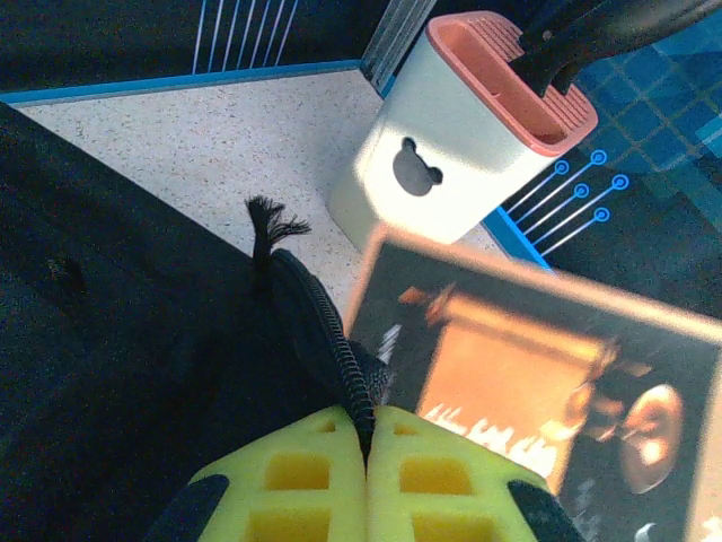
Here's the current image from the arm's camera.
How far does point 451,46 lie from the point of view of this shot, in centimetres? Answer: 32.2 centimetres, roughly.
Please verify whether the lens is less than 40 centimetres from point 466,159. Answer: yep
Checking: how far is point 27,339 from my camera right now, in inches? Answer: I'd estimate 9.8 inches.
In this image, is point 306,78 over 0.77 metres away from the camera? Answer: nope
